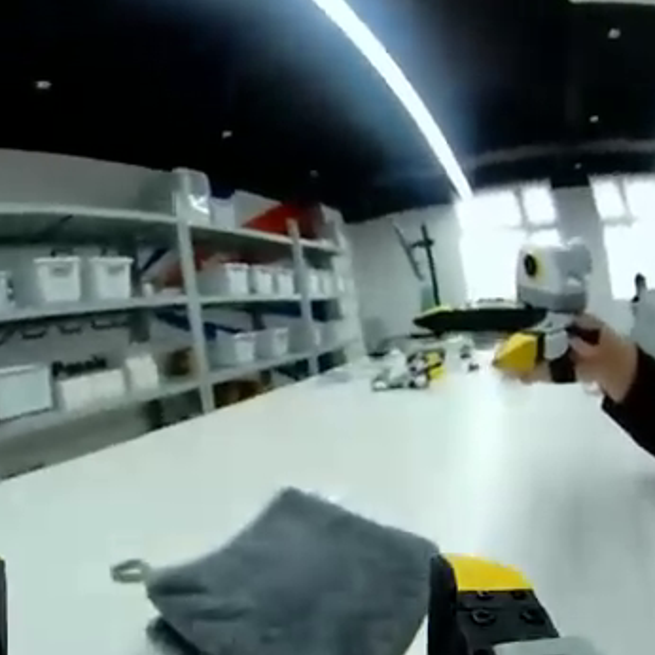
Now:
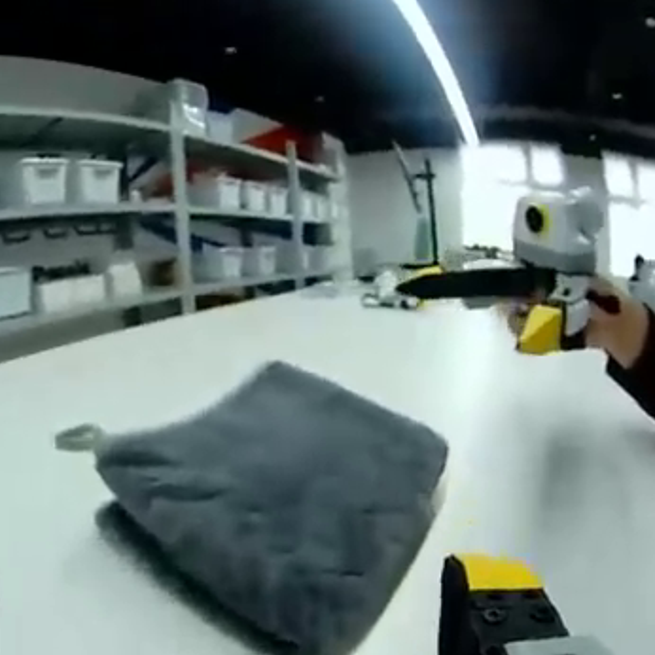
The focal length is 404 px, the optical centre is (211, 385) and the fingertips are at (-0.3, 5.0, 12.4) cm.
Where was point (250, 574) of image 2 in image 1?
out of view
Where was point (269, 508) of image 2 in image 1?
[285, 623]
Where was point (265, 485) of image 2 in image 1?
[282, 604]
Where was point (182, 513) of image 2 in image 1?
[217, 632]
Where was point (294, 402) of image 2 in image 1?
[304, 527]
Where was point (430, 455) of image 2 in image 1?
[420, 563]
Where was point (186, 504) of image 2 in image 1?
[220, 624]
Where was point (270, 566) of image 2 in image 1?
out of view
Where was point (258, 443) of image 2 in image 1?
[275, 567]
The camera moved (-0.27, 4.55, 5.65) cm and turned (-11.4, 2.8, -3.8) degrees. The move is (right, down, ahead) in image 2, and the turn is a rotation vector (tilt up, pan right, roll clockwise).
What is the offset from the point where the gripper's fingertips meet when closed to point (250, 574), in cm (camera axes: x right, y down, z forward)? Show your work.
In image 1: out of view, so can't triangulate
Estimated depth ≈ 16.1 cm
Right of the camera ≈ 1.7 cm
Down from the camera ≈ 8.2 cm
Offset = (right, down, depth) - fingertips = (1.7, 8.2, 16.1) - (-0.3, 5.0, 12.4) = (2.0, 3.2, 3.7) cm
Between the fingers? no
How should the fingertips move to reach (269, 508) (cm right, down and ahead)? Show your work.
In image 1: (285, 623)
Lens distortion: too large to triangulate
Estimated depth ≈ 19.5 cm
Right of the camera ≈ 2.9 cm
Down from the camera ≈ 6.2 cm
Offset = (right, down, depth) - fingertips = (2.9, 6.2, 19.5) - (-0.3, 5.0, 12.4) = (3.2, 1.2, 7.1) cm
Between the fingers? no
